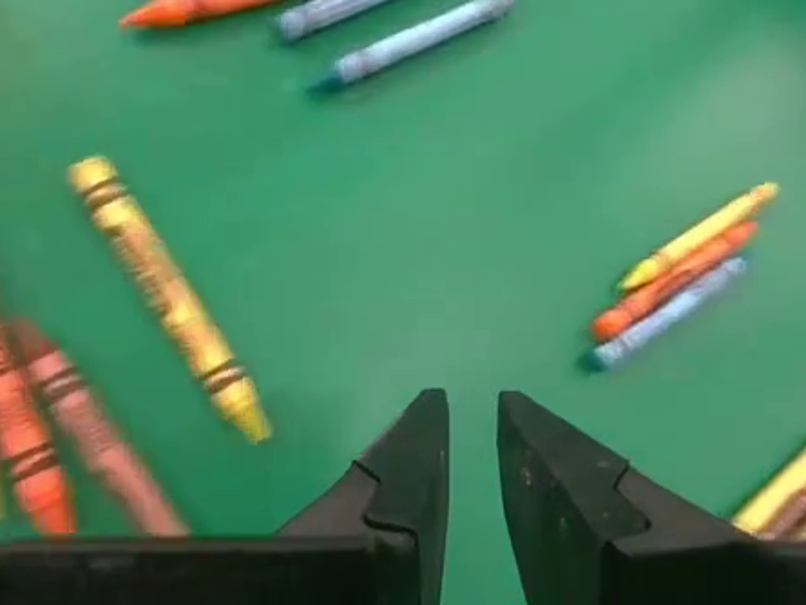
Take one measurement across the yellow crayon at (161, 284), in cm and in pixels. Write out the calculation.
Real size ≈ 9.3 cm
Endpoints: (82, 161), (261, 438)
Apparent size = sqrt((261 - 82)^2 + (438 - 161)^2) = 330 px
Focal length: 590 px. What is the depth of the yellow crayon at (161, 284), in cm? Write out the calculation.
Depth = focal length * real size / apparent size = 590 * 9.3 / 330 = 16.6 cm
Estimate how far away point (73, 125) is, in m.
0.169
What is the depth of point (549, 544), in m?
0.077
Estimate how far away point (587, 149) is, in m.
0.230
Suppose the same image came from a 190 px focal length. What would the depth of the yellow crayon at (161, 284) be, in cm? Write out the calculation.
Depth = focal length * real size / apparent size = 190 * 9.3 / 330 = 5.4 cm
